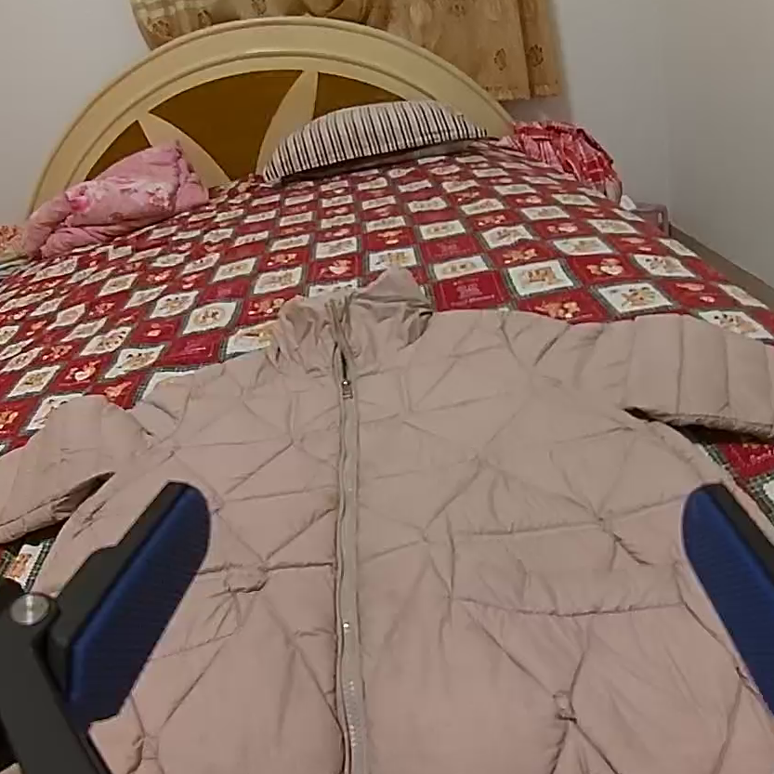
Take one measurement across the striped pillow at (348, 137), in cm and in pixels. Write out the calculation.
Real size ≈ 44.2 cm
Edge pixels: (274, 153), (459, 114)
Size in pixels = √((459 - 274)² + (153 - 114)²) = 189 px
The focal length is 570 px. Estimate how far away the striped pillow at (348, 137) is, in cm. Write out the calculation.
Distance = focal length · real size / size in pixels = 570 · 44.2 / 189 = 133.3 cm
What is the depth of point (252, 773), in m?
0.157
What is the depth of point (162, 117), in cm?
146.5
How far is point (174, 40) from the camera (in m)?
1.380
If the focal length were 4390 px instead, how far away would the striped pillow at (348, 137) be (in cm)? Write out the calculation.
Distance = focal length · real size / size in pixels = 4390 · 44.2 / 189 = 1026.7 cm
